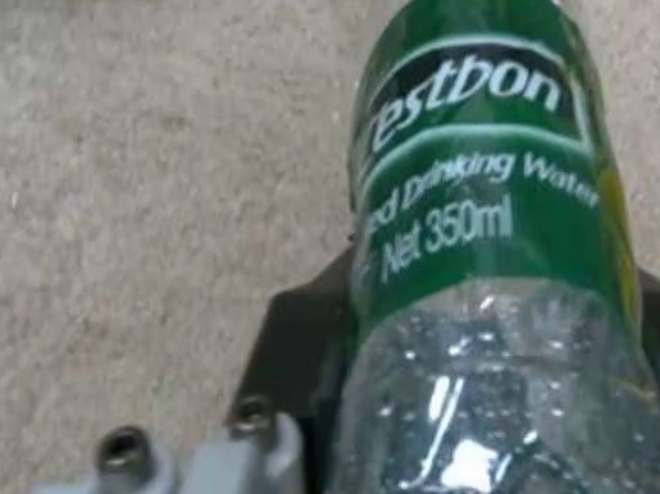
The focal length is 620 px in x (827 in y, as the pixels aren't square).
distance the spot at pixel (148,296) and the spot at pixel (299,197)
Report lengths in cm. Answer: 4.1cm
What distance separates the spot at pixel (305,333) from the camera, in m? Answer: 0.104m
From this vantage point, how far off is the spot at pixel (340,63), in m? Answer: 0.193m
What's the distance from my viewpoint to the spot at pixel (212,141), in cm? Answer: 17.6cm
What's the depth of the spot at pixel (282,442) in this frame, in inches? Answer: 3.4in
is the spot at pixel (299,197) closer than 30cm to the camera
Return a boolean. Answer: true
